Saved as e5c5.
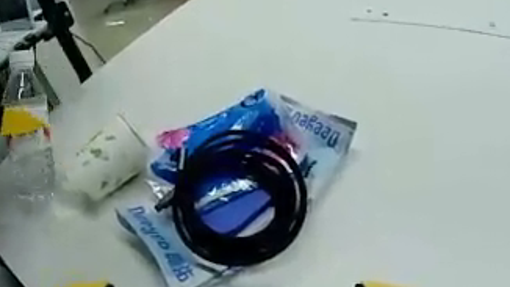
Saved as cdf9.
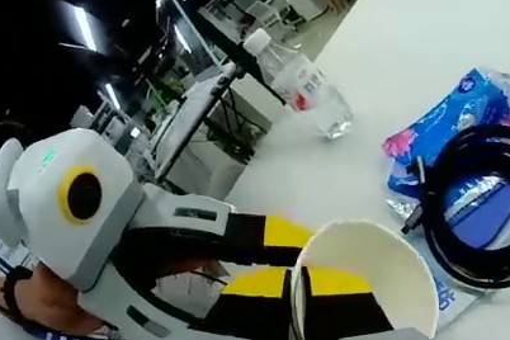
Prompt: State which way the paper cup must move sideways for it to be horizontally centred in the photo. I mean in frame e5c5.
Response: Right.

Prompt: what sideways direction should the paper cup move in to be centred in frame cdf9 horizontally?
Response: Left.

